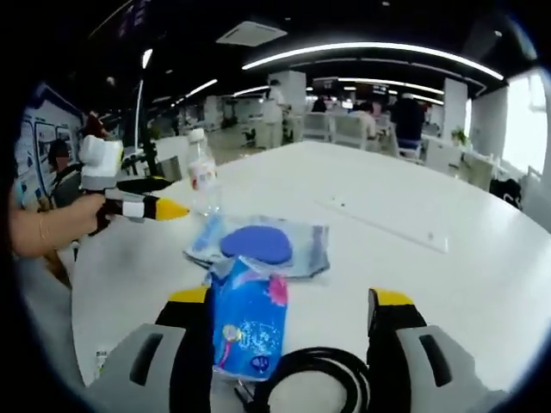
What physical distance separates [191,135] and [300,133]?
3097 mm

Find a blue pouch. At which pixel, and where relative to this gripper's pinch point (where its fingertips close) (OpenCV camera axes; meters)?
[249,317], offset (-0.050, 0.056, 0.033)

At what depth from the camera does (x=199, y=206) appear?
347 mm

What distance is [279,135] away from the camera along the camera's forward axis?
3.424 metres

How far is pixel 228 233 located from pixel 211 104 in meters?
5.670

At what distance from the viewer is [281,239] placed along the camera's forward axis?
0.269m

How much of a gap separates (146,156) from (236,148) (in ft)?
13.179

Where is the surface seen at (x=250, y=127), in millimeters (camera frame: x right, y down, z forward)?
(-906, -2047, 4200)

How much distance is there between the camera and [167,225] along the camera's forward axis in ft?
1.071

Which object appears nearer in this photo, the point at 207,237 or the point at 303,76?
the point at 207,237

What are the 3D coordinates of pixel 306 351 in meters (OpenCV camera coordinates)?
(0.019, 0.136, 0.133)

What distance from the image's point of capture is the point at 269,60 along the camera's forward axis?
12.124ft

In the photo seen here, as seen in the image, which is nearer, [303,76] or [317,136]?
[317,136]

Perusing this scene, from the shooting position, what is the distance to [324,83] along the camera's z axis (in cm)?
276.2

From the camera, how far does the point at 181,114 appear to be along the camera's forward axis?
14.003ft

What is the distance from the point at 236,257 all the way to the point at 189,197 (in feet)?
1.054

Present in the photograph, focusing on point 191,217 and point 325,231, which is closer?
point 325,231

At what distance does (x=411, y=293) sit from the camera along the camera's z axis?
0.582 ft
